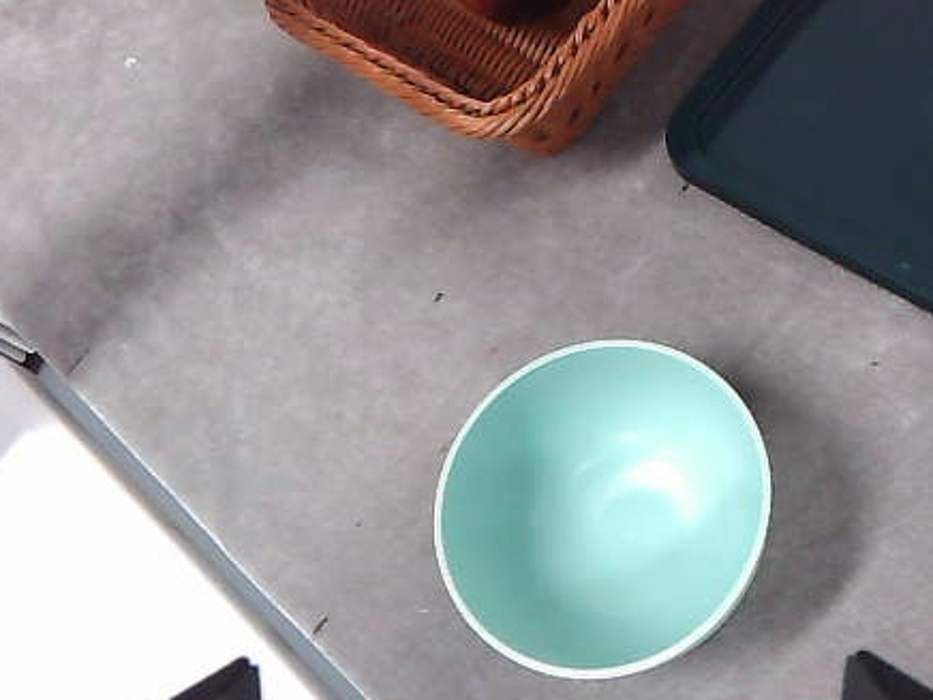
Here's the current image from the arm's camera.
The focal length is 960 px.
**Question:** How far left or right should I steer the arm to line up with the teal bowl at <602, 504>, in cm?
**Answer:** Right by 1.9 cm.

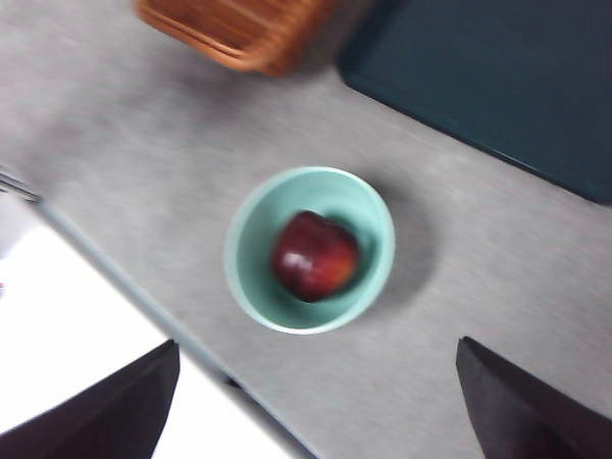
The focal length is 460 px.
**Question:** How far left or right should I steer the arm to line up with the tray at <514, 92>, in cm?
**Answer:** Right by 14.9 cm.

